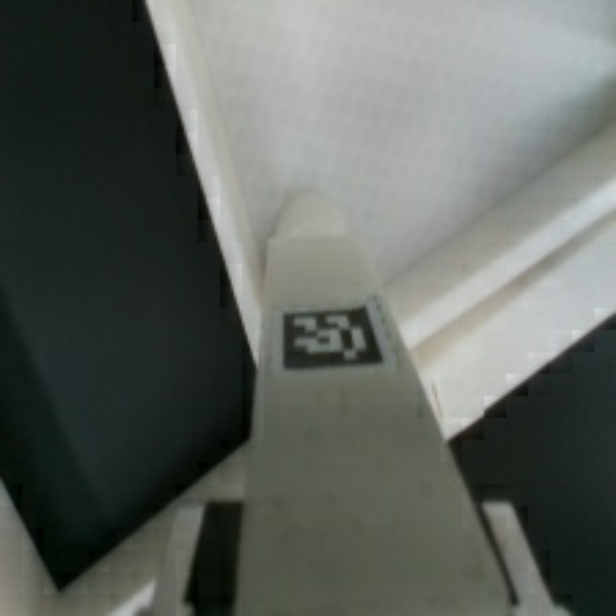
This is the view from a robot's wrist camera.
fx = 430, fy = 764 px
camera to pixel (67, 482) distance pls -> Looks like 0.20 m.
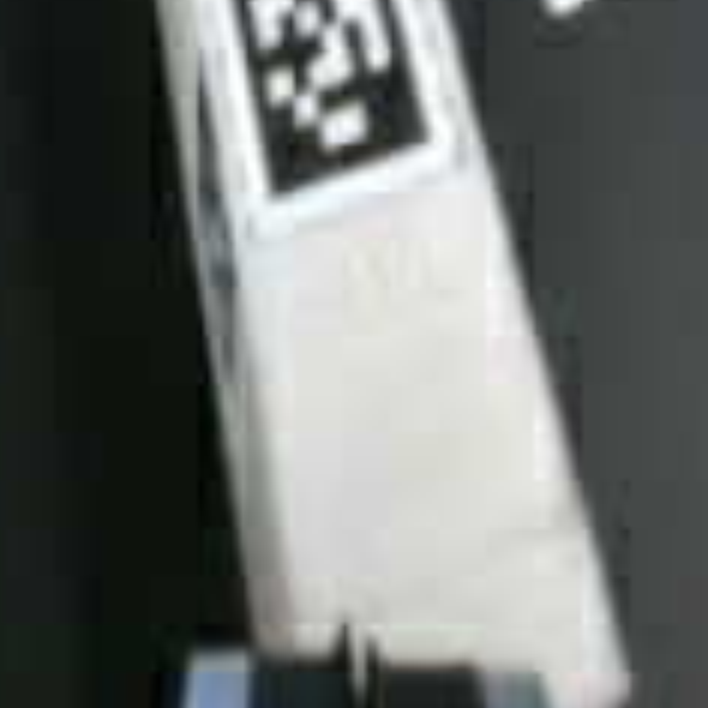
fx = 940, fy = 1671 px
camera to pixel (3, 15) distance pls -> Looks like 0.15 m.
